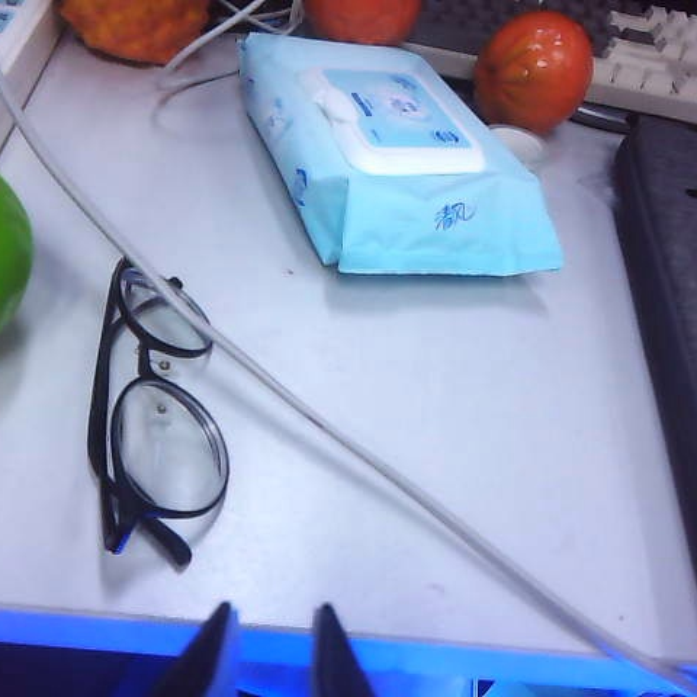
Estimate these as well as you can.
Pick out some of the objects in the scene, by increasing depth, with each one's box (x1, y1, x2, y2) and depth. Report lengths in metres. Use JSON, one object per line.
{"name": "black eyeglasses", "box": [87, 260, 229, 566], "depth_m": 0.235}
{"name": "blue wet wipes pack", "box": [240, 33, 562, 276], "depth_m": 0.321}
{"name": "orange bumpy fruit", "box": [473, 10, 592, 134], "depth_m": 0.416}

